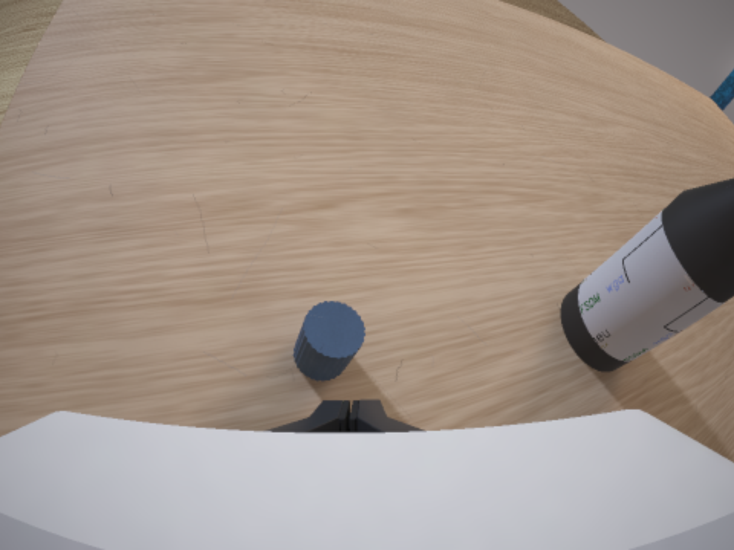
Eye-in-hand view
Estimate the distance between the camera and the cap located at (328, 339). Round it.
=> about 0.13 m
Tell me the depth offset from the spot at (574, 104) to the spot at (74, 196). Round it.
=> about -0.21 m
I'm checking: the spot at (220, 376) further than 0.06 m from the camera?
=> yes
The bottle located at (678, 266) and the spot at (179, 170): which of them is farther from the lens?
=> the spot at (179, 170)
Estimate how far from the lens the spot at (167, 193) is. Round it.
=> about 0.17 m
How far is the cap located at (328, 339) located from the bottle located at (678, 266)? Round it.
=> about 0.14 m
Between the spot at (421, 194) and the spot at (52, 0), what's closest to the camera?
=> the spot at (421, 194)
